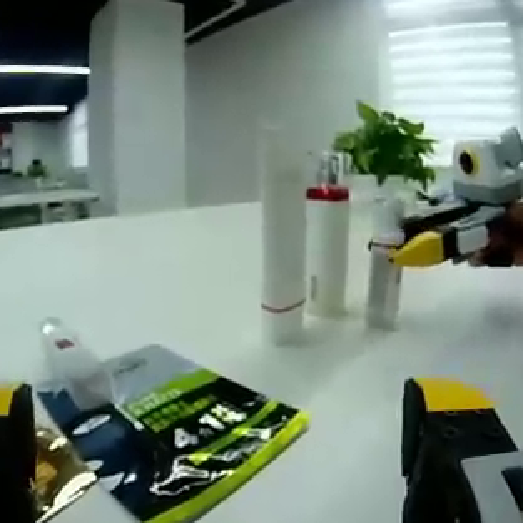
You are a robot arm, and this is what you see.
Operator: Trading the positions of the tall white tube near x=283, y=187 and the plant, which of them, the plant or the tall white tube, moves to the right? Answer in JSON.
Robot: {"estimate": "the tall white tube"}
Operator: If the plant were slid sideways to the farther side edge of the photo, which edge would it reach, left or right? Answer in JSON.
Robot: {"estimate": "left"}
Operator: If a sensor reports each object's distance from the lens in meters, which reading would be lower, the plant or the tall white tube? Answer in JSON.
Robot: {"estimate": "the tall white tube"}
